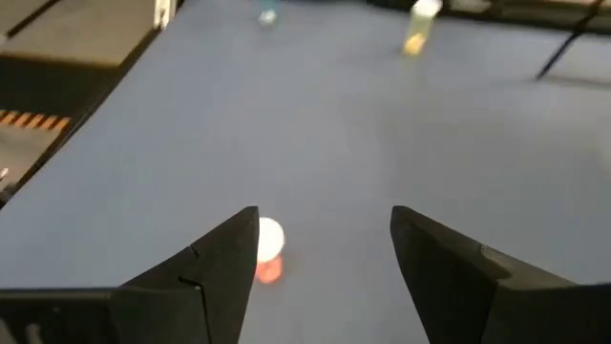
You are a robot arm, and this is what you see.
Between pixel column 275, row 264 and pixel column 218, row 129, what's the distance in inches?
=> 6.6 inches
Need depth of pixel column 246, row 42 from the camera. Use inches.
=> 16.5 inches
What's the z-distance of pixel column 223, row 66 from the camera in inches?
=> 15.3 inches
